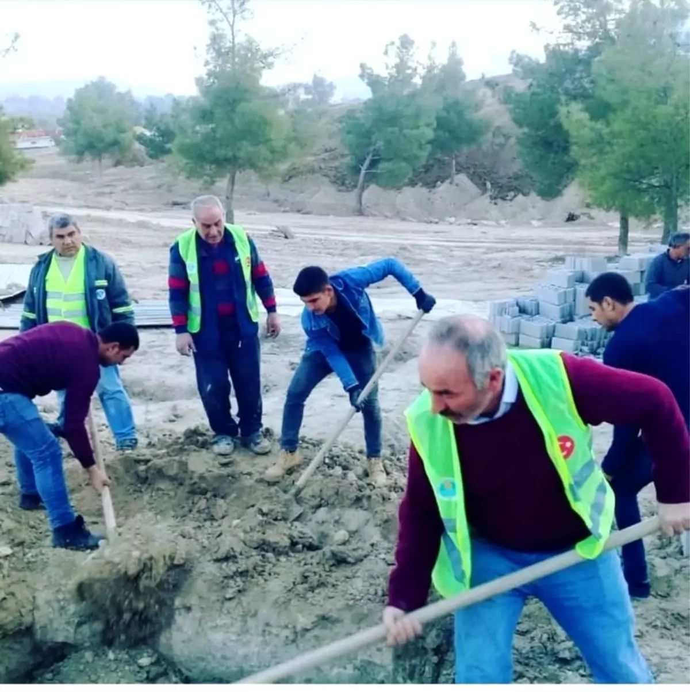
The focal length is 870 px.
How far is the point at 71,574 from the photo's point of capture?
14.3 feet

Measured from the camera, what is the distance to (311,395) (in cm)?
724

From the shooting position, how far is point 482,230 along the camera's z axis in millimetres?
24516

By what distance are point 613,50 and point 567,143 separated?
13.5ft

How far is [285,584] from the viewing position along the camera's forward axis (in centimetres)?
430

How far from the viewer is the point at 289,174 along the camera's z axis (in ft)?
111

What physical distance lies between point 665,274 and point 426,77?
26233mm

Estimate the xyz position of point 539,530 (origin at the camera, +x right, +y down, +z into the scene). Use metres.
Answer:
(0.59, 0.56, 2.63)

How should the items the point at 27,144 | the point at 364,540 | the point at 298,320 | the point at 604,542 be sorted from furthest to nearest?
the point at 27,144 → the point at 298,320 → the point at 364,540 → the point at 604,542

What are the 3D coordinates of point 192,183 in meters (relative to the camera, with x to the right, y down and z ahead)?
(-5.88, -6.25, 33.69)

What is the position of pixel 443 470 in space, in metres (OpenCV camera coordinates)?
(0.29, 0.37, 2.56)

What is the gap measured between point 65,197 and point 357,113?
1084cm

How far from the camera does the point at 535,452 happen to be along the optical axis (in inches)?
98.5

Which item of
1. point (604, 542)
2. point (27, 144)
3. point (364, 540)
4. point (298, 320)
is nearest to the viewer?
point (604, 542)

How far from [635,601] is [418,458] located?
2.13 metres

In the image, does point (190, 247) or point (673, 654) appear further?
point (190, 247)

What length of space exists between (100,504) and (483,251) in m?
14.7

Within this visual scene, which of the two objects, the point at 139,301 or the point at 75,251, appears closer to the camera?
the point at 75,251

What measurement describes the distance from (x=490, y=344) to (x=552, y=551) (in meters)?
0.76

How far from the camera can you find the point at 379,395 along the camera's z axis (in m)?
7.28

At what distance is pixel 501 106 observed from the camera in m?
39.5

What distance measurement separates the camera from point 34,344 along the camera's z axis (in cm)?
419

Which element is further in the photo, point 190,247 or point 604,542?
point 190,247
